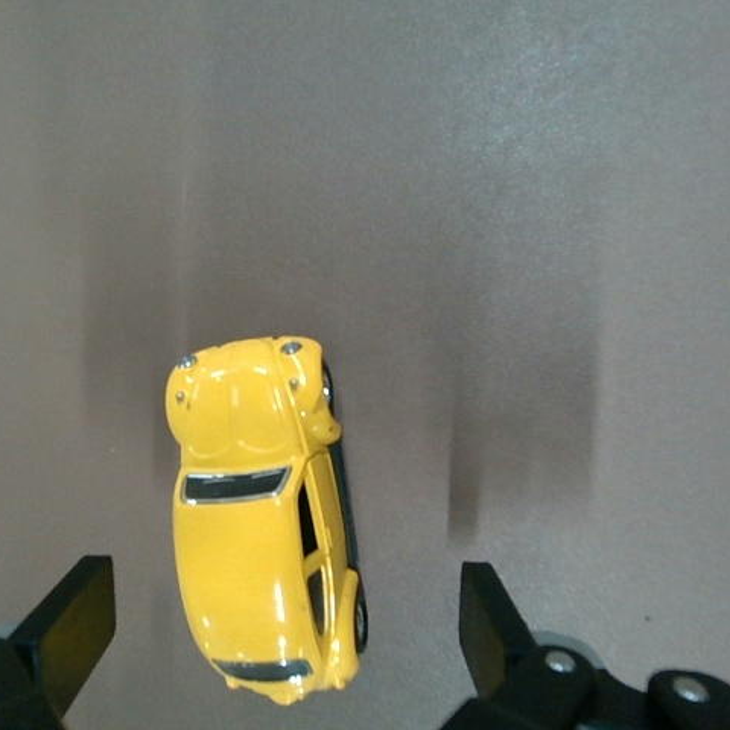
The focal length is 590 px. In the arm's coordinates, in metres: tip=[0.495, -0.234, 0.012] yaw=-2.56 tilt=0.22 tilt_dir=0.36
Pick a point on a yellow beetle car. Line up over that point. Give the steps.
Yellow beetle car: at (262, 533)
Going straight down, the gripper lands at: (288, 594)
Gap right in the picture ≈ -0.003 m
Gap up in the picture ≈ 0.021 m
Picture right, in the arm's axes = (cos(yaw), sin(yaw)) = (cos(-2.56), sin(-2.56)) = (-0.836, -0.549)
Picture up, in the arm's axes = (-sin(yaw), cos(yaw)) = (0.549, -0.836)
Move = gap right × picture right + gap up × picture up = -0.003 × (-0.836, -0.549) + 0.021 × (0.549, -0.836) = (0.014, -0.016) m
Goal = tip + move = (0.495, -0.234) + (0.014, -0.016) = (0.509, -0.250) m
Length of the move = √(0.014² + (-0.016)²) = 0.021 m
Lined up before moving (within 0.02 m)? 0.021 ≥ 0.02, so no
